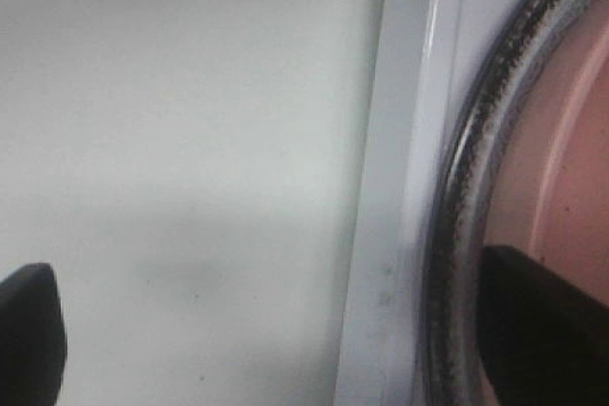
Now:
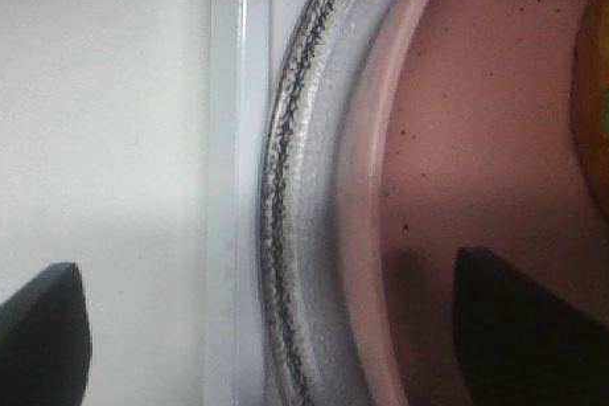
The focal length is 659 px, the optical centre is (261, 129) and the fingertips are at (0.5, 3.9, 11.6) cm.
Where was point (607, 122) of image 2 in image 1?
out of view
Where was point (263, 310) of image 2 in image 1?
[422, 335]
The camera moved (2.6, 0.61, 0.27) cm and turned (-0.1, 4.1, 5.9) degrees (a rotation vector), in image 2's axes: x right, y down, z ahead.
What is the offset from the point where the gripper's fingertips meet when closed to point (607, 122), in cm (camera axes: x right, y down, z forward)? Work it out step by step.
In image 1: out of view, so can't triangulate
Depth ≈ 18.2 cm
Right of the camera ≈ 9.4 cm
Down from the camera ≈ -0.2 cm
Offset = (right, down, depth) - fingertips = (9.4, -0.2, 18.2) - (0.5, 3.9, 11.6) = (8.9, -4.1, 6.6) cm
Is that point where the fingertips would close? no
